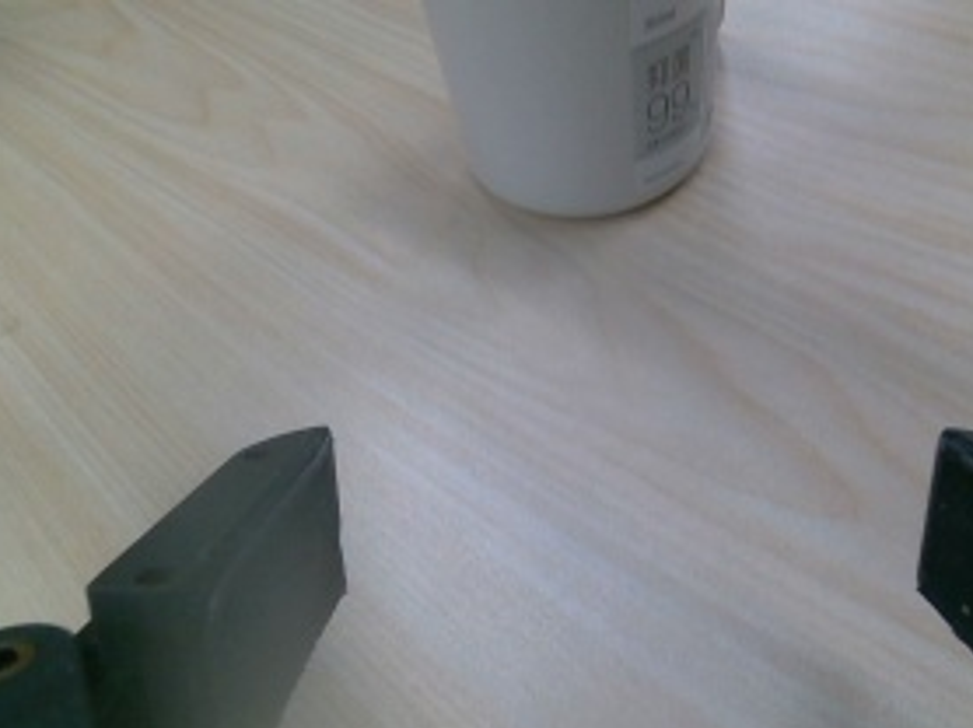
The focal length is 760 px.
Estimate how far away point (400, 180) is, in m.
0.228
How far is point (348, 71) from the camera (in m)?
0.268
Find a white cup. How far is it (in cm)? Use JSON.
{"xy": [575, 75], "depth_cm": 16.8}
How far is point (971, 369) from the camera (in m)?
0.166
